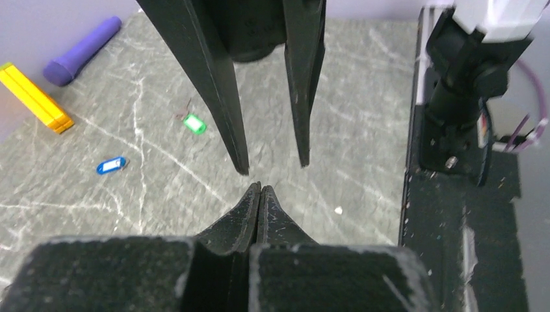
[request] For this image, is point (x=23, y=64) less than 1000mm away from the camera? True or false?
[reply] True
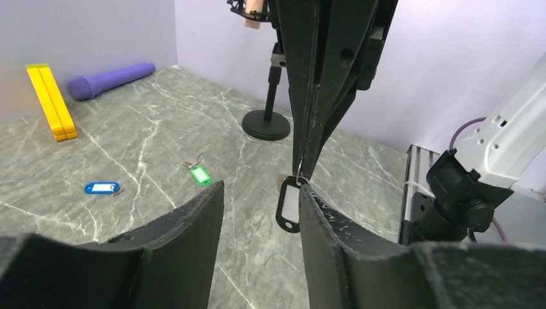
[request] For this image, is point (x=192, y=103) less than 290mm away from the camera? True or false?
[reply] False
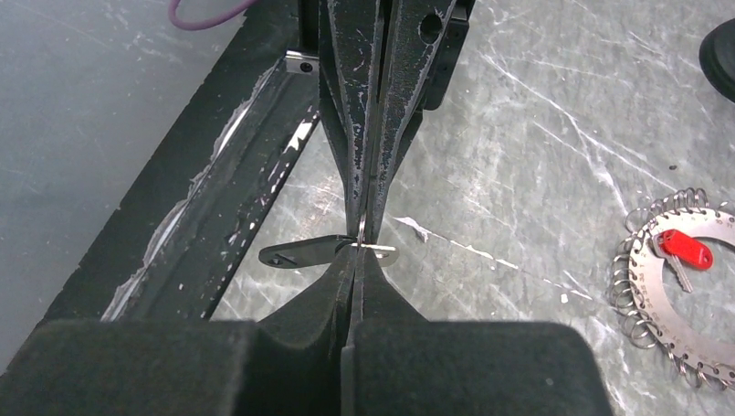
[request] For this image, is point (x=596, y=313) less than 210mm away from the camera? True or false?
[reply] False
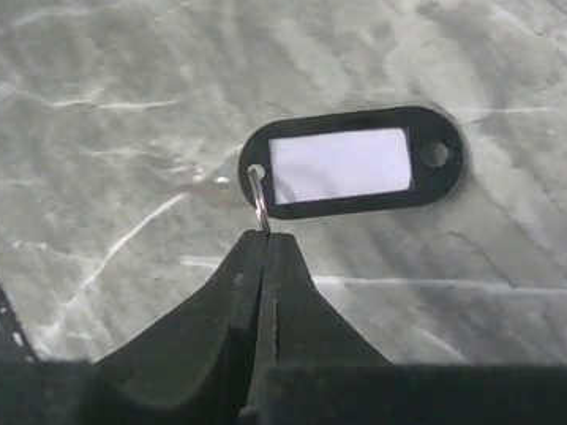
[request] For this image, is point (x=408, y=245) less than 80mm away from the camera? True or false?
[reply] False
